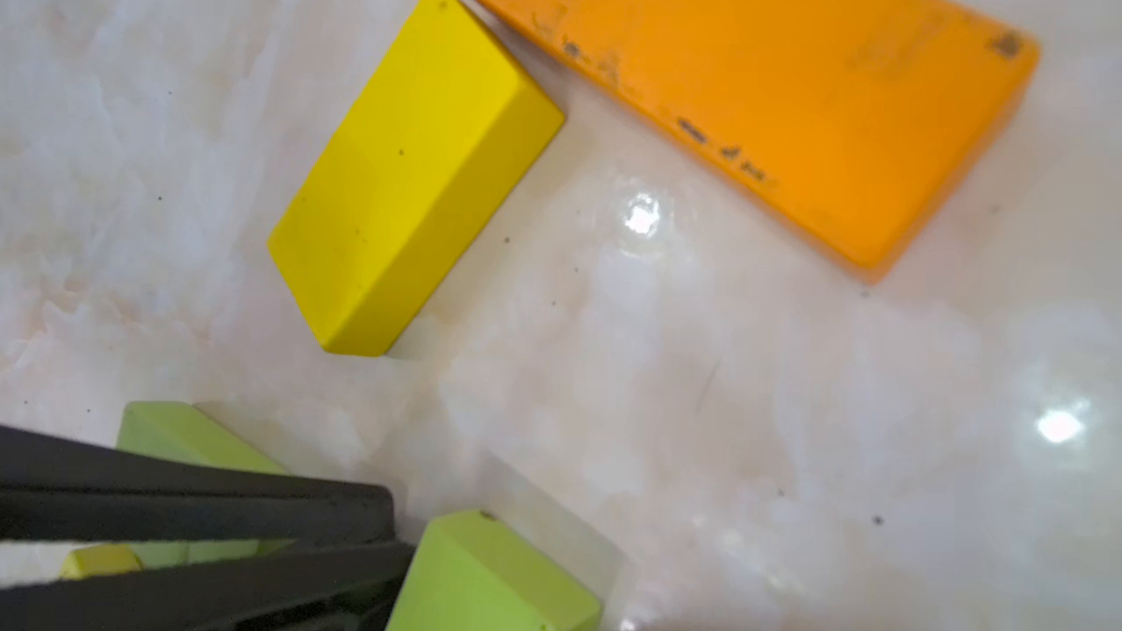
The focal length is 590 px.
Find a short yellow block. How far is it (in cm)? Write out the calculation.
Location: (414, 166)
Edge pixels: (302, 314), (502, 47)
Size in pixels = √((502 - 302)² + (314 - 47)²) = 334 px
Physical size ≈ 6.0 cm
Depth = focal length · physical size / size in pixels = 590 · 6.0 / 334 = 10.6 cm
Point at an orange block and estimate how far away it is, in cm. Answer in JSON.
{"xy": [750, 58], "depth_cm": 7.9}
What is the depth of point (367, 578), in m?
0.096
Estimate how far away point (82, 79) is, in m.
0.196
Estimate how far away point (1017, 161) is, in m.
0.077
